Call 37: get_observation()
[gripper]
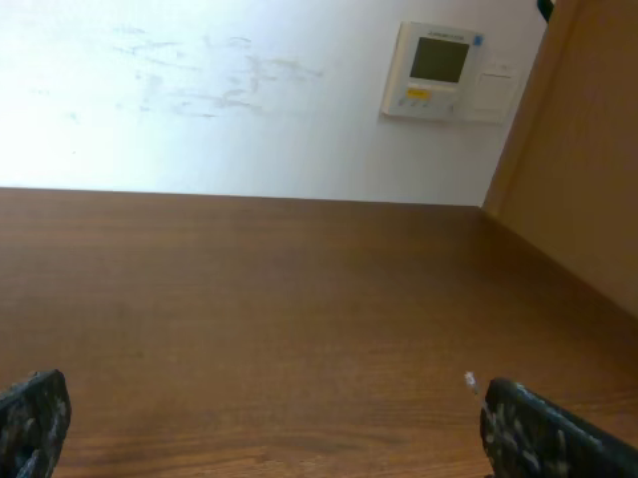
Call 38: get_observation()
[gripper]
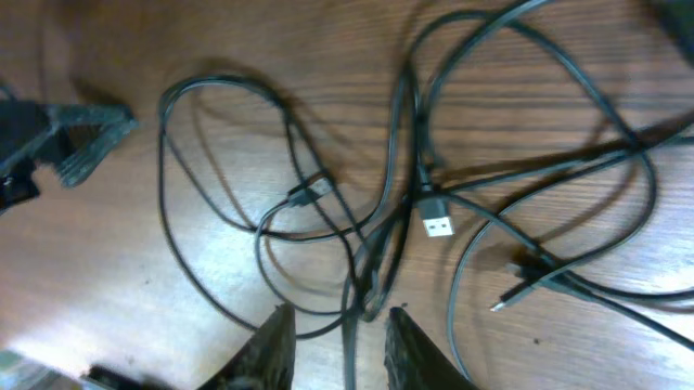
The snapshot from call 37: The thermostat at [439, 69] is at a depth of 64 centimeters.
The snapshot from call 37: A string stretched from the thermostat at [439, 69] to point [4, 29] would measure 56 centimeters.
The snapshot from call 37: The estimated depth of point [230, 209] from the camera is 59 centimeters.
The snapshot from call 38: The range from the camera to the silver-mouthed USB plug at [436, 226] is 19 centimeters.
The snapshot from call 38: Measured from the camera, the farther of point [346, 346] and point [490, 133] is point [346, 346].
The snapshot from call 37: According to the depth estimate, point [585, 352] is 46 centimeters from the camera.
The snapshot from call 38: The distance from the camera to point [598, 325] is 18 centimeters.
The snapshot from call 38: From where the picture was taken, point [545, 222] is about 17 centimeters away.
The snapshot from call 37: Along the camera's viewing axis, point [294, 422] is 30 centimeters out.
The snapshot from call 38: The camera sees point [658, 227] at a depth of 15 centimeters.
